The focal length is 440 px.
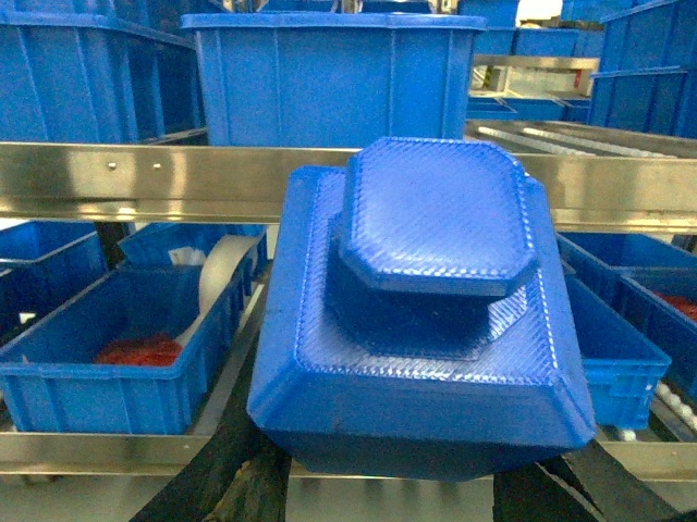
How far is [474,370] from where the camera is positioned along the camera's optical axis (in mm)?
60

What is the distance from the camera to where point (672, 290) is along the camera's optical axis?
4.128 feet

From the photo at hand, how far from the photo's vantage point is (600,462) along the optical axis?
67 mm

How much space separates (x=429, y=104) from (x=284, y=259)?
0.522 metres

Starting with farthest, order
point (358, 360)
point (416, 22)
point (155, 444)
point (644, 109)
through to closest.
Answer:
point (644, 109) → point (155, 444) → point (416, 22) → point (358, 360)

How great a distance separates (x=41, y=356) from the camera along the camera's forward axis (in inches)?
34.77

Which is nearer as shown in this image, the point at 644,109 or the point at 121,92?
the point at 121,92

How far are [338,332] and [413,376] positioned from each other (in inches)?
0.47

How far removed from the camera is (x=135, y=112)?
0.602 m

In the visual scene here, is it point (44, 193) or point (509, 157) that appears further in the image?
point (44, 193)

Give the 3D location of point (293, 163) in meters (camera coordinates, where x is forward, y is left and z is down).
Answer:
(0.523, 0.076, -0.129)

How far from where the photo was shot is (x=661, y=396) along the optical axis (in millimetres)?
1021

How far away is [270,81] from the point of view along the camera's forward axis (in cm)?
52.1

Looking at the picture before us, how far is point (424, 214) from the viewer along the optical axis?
0.061 metres

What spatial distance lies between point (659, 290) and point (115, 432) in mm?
1408

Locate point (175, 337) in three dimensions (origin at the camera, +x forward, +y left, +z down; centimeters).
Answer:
(122.7, 50.6, 18.2)

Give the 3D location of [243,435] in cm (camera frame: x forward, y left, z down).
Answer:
(6.8, 1.8, 2.5)

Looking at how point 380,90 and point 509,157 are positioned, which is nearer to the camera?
point 509,157

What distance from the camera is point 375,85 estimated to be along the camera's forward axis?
52.5 cm

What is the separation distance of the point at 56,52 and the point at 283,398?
62.9 centimetres

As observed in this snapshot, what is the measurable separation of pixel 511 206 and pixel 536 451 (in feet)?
0.123

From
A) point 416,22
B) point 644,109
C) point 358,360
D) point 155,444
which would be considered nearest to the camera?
point 358,360
